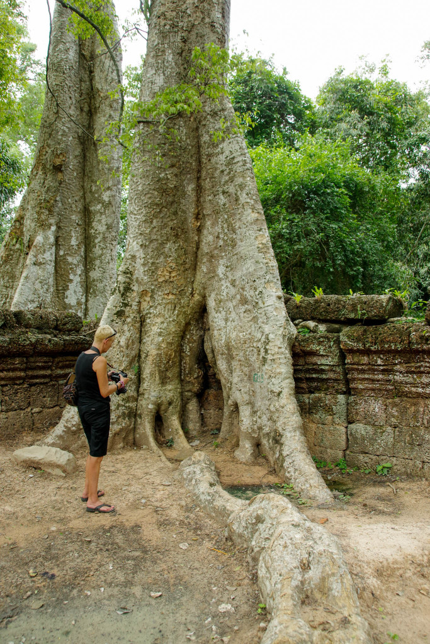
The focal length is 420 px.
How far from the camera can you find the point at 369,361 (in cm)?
364

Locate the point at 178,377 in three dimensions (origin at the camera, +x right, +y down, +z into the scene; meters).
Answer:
(-0.38, 0.57, 4.32)

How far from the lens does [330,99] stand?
1370cm

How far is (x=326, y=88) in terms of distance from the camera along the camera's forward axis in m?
13.9

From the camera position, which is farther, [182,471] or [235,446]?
[235,446]

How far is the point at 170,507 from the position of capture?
9.52 feet

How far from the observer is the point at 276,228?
995 cm

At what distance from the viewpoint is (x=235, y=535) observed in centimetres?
244

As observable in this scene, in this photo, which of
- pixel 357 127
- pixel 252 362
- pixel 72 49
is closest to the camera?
pixel 252 362

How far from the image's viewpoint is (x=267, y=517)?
228 centimetres

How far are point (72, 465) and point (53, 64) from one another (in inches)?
259

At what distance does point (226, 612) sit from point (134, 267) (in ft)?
10.4

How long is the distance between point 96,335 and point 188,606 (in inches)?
68.6

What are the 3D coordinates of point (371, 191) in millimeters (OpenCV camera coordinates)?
(4139, -3463, 11141)

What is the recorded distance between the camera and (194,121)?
462cm

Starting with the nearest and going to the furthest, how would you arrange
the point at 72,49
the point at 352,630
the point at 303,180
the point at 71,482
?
the point at 352,630 → the point at 71,482 → the point at 72,49 → the point at 303,180

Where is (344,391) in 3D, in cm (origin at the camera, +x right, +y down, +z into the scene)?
(118, 64, 384)

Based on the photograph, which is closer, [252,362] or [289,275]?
[252,362]

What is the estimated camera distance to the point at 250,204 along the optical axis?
166 inches

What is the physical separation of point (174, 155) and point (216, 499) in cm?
338

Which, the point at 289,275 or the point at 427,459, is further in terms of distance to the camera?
the point at 289,275

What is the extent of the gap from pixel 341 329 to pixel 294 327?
448mm

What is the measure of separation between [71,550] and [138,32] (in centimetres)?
628
